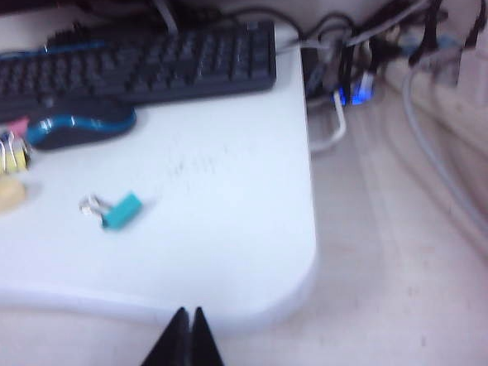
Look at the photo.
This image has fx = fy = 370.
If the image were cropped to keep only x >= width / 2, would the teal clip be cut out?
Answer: Yes.
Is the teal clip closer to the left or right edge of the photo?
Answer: Left.
